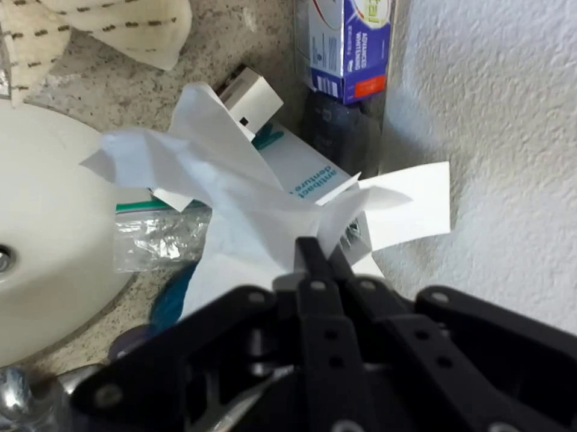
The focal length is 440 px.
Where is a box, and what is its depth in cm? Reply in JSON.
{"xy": [342, 25], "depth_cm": 36.5}
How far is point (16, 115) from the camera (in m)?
0.402
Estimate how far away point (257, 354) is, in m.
0.122
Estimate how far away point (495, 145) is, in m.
0.351
